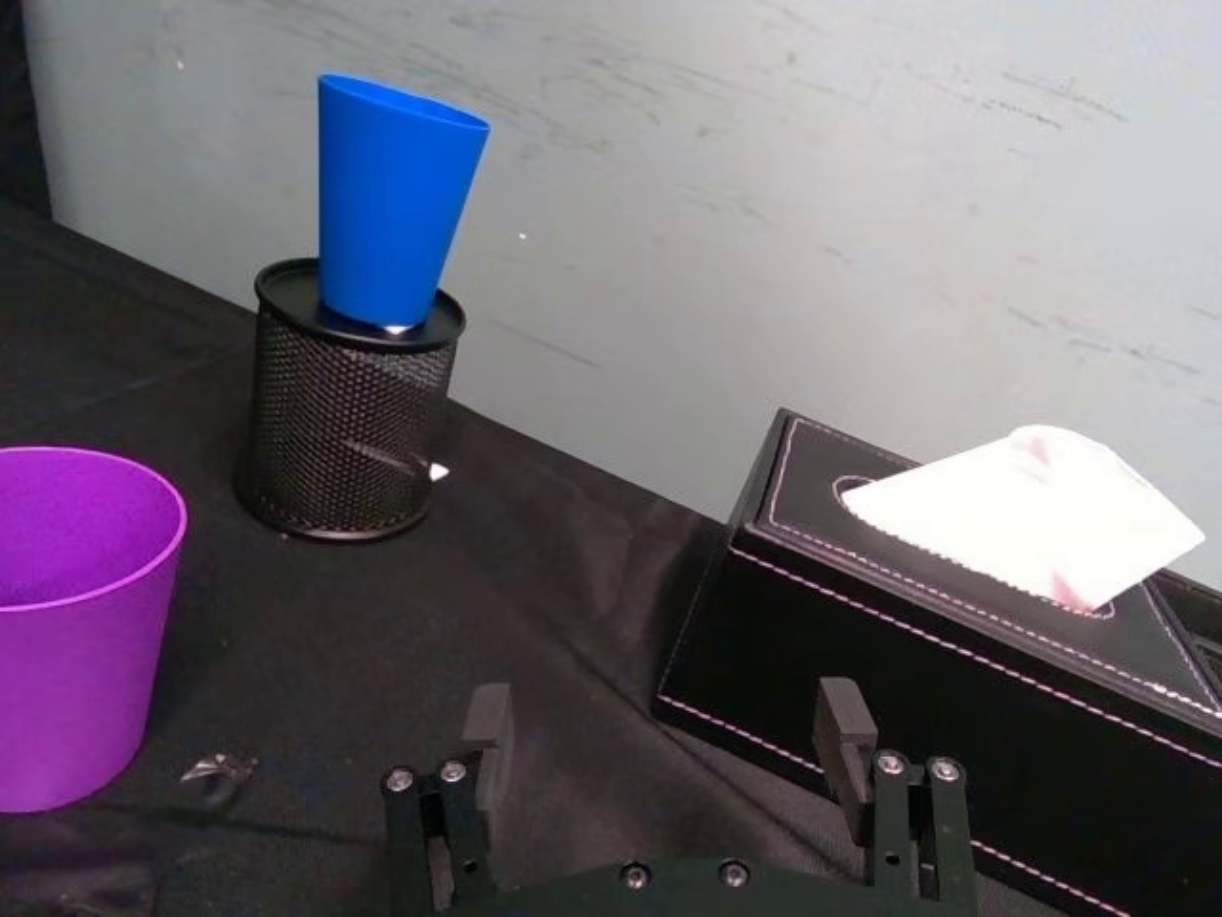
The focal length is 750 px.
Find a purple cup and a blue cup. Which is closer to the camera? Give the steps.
Purple cup: pixel (90, 520), depth: about 20.9 cm
Blue cup: pixel (401, 151), depth: about 26.1 cm
Compare the depths: 20.9 < 26.1
Answer: purple cup
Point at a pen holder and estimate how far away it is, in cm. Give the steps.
Position in the image: (350, 392)
Edge pixels: (254, 386), (437, 423)
Size in the image = sqrt((437 - 254)^2 + (423 - 386)^2) = 187 px
True size: about 7.5 cm
Depth = focal length * true size / size in the image = 750 * 7.5 / 187 = 30.1 cm
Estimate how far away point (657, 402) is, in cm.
71.5
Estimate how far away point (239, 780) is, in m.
0.220
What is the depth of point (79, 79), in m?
0.805
